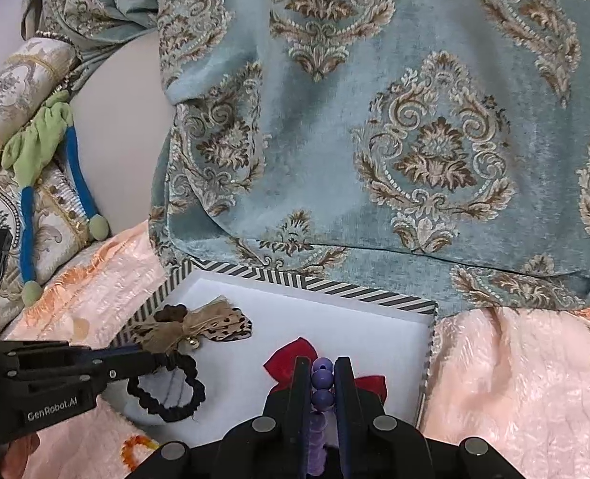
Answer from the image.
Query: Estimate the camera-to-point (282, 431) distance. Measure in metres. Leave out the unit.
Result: 0.070
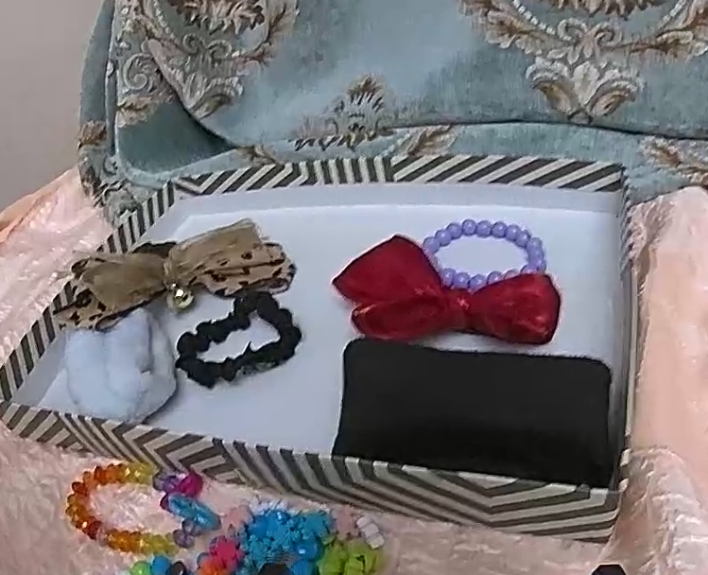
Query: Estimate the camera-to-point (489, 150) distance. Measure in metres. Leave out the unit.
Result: 0.406
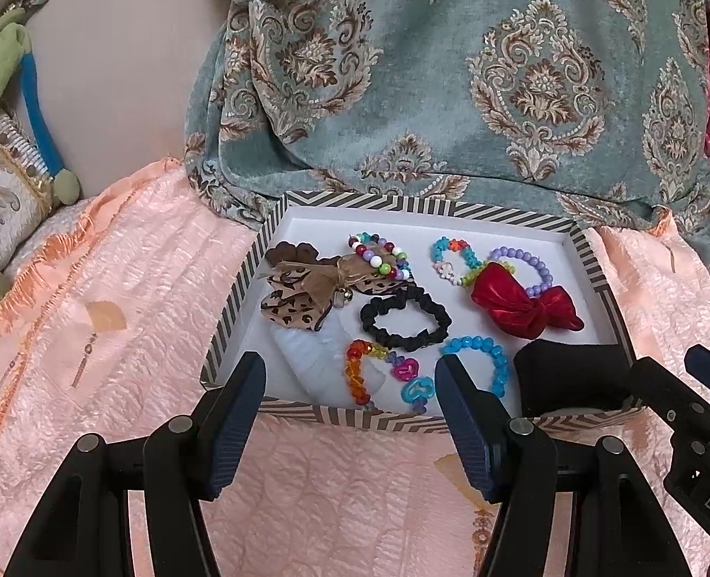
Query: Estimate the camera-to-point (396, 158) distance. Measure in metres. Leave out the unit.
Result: 0.386
